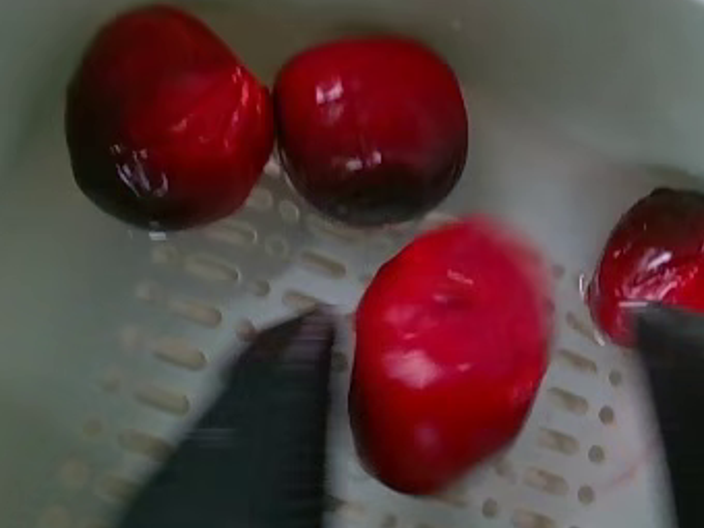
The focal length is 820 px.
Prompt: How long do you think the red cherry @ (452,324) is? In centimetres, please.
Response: It measures roughly 3.4 cm.

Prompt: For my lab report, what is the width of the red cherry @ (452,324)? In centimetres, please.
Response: Just about 2.3 cm.

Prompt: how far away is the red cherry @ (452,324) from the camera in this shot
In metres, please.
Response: Its depth is about 0.091 m.

